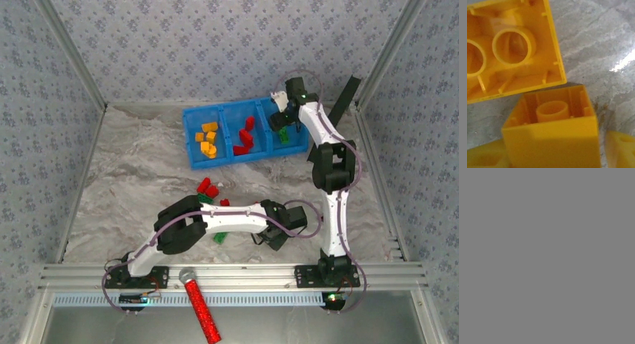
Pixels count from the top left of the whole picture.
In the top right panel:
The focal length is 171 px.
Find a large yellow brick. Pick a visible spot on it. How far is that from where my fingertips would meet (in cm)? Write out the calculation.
Where the fingertips would meet: at (567, 141), depth ≈ 9.3 cm
Large yellow brick: at (489, 59), depth ≈ 6.2 cm
Forward = object depth - fingertip depth = 6.2 - 9.3 = -3.1 cm
Right of the fingertips ≈ -2.9 cm
Down from the fingertips ≈ -4.1 cm
Distance = √(forward² + right² + down²) = √((-3.1)² + (-2.9)² + (-4.1)²) = 5.9 cm
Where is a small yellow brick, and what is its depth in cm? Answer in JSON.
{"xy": [554, 146], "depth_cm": 5.8}
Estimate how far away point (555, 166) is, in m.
0.06
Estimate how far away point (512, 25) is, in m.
0.07
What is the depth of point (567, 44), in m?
0.08
